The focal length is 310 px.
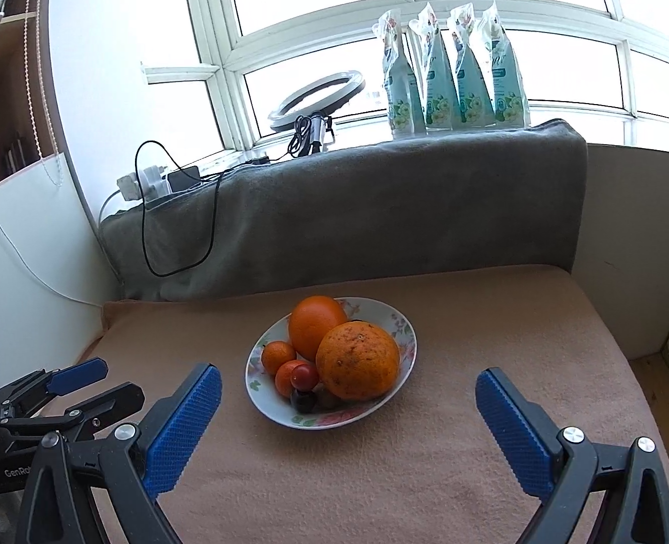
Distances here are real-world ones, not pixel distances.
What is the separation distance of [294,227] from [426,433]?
0.28 m

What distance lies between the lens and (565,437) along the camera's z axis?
0.189 ft

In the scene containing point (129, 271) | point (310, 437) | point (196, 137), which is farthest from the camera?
point (196, 137)

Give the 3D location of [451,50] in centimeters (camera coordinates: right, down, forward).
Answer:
(19.5, -38.1, 39.9)

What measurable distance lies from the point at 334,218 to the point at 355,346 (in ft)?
0.61

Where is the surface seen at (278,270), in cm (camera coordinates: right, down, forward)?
(-8.0, -0.2, 43.2)

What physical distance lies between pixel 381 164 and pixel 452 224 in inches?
4.51

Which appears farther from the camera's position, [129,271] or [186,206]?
[129,271]

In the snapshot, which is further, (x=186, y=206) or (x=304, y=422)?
(x=186, y=206)

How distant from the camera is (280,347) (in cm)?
30.7

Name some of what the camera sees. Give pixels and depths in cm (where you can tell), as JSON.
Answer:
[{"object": "red cherry tomato", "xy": [305, 376], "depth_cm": 25.4}, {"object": "dark round fruit", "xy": [303, 401], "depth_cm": 25.6}, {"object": "grey cushion", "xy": [370, 204], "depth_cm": 36.5}, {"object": "floral-rimmed white bowl", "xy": [402, 322], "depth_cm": 31.8}, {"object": "ring light", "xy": [317, 99]}]

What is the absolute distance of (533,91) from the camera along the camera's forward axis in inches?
32.62

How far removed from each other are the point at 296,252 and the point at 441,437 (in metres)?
0.29

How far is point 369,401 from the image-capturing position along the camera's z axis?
24.8 centimetres

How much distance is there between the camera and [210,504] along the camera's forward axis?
0.653 feet

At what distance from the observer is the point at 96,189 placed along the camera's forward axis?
1.653 ft

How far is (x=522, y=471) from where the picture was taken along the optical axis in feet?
0.21

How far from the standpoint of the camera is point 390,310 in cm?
33.9
